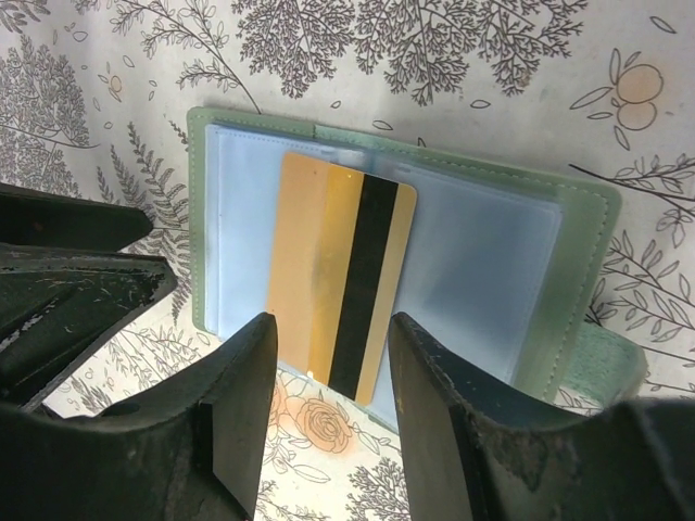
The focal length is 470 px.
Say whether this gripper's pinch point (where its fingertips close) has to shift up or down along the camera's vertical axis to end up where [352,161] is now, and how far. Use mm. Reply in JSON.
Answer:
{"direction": "up", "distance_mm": 54}

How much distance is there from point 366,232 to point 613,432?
0.429 feet

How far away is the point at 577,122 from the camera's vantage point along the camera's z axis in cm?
13.2

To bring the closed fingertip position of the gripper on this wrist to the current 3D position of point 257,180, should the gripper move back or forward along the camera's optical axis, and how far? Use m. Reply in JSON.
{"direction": "forward", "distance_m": 0.034}

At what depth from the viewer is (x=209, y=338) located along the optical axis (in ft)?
0.760

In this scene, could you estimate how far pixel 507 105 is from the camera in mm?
140

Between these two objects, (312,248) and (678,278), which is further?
(312,248)

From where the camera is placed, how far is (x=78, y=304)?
166mm

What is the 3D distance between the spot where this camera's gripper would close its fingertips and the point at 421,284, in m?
0.034

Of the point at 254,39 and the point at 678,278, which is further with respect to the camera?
the point at 254,39

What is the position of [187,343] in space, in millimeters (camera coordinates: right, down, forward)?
(-83, 43, 241)

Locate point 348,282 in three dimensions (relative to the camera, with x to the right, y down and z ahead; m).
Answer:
(0.000, 0.008, 0.171)

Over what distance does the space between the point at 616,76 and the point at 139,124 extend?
0.192m

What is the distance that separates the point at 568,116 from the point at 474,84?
0.029 meters

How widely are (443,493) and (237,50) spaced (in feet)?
0.555

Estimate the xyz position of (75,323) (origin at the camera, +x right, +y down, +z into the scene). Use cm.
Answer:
(-10.0, 2.3, 16.8)

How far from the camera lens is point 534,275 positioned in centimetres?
14.6

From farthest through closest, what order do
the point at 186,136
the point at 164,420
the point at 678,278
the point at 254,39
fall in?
the point at 186,136, the point at 254,39, the point at 678,278, the point at 164,420

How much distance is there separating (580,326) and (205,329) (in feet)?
0.540

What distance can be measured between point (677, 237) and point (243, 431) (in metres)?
0.122

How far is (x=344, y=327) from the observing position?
175mm

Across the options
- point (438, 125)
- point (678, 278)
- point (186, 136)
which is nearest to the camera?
point (678, 278)

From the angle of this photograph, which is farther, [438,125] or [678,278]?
[438,125]

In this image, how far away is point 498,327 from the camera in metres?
0.154

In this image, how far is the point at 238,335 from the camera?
12.0 cm

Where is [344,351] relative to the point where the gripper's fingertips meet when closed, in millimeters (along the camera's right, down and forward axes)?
(4, 14, 28)

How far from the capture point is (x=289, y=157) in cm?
17.2
